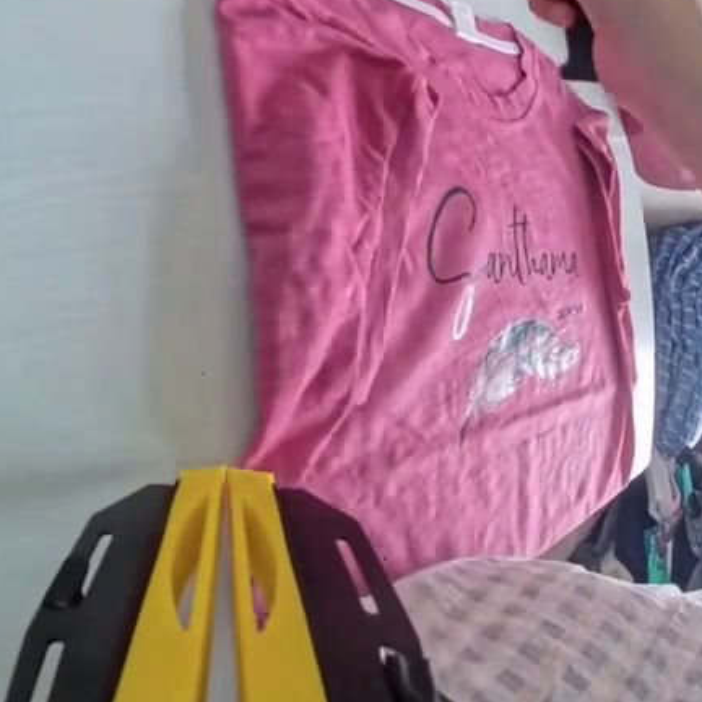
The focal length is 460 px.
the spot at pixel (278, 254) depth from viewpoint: 236 mm.
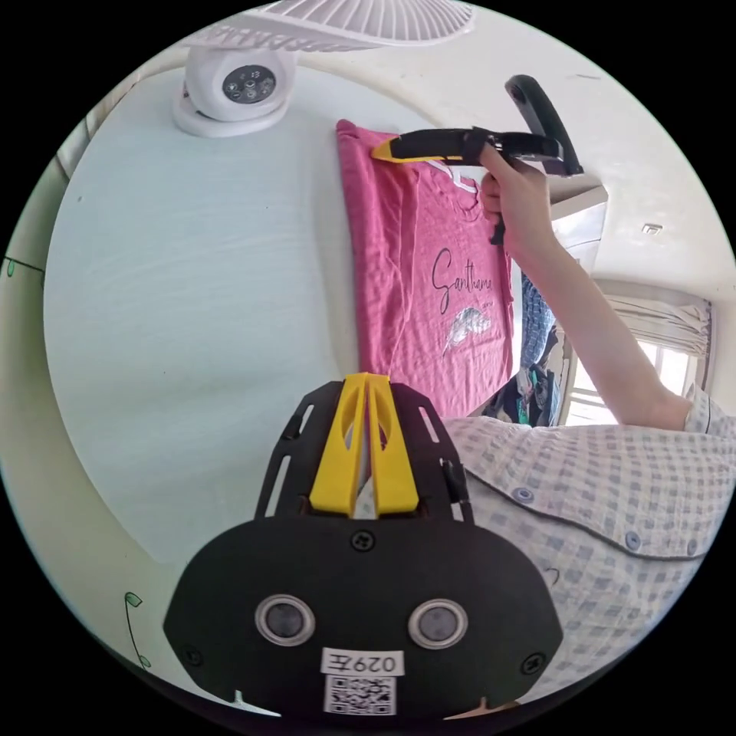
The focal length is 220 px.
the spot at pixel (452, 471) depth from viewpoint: 71 mm.
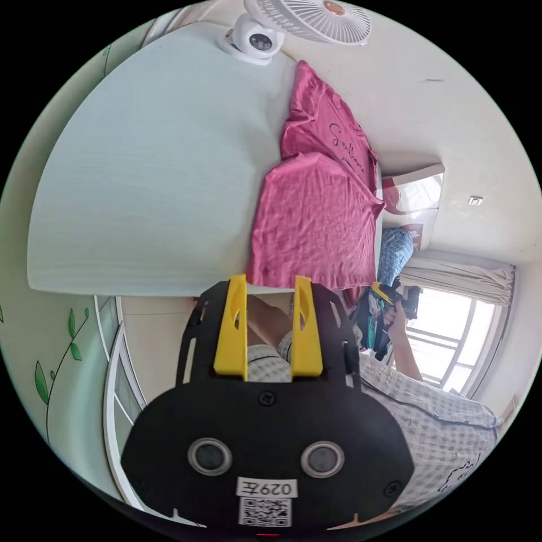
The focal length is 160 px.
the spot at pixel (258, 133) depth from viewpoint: 207 mm.
